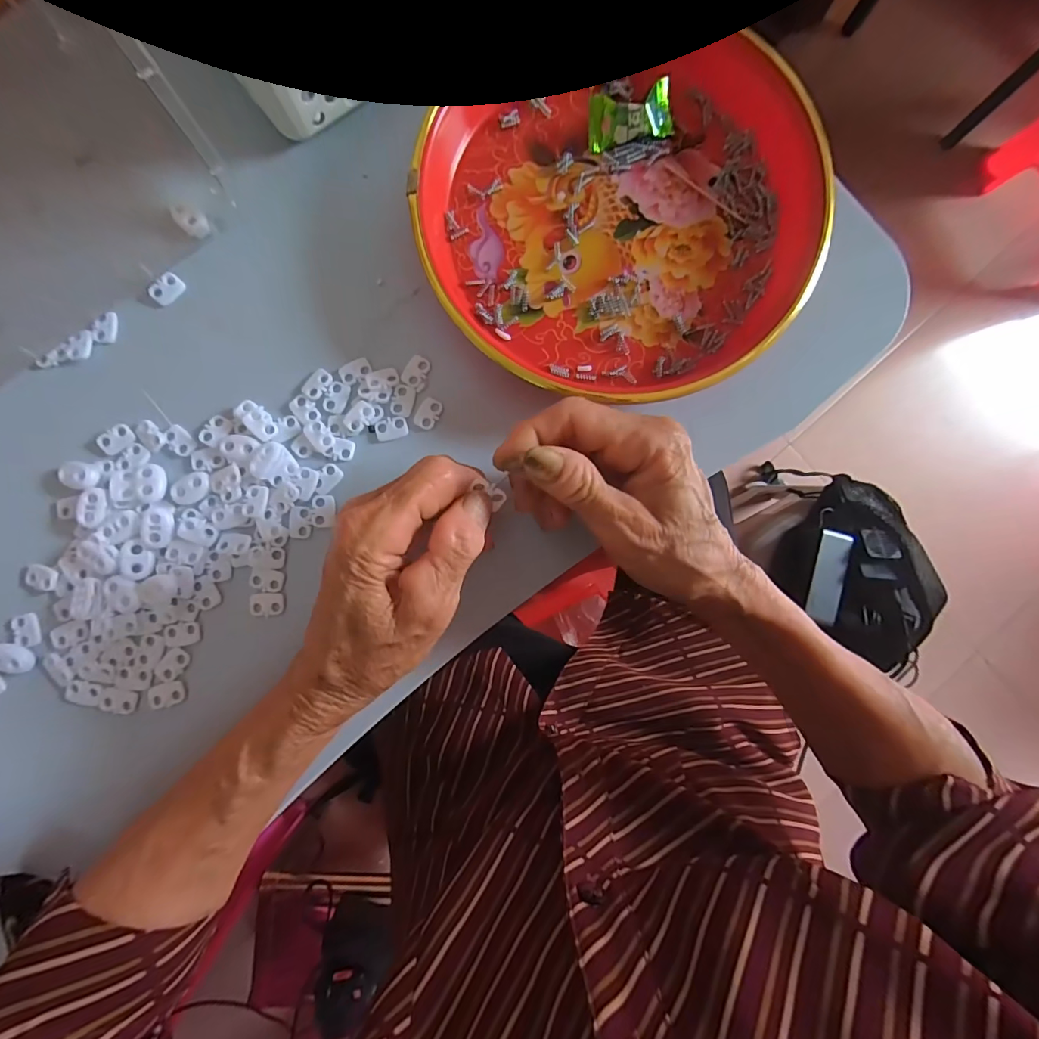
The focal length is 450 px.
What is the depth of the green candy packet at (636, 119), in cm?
25.8
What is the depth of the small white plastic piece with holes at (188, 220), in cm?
25.8
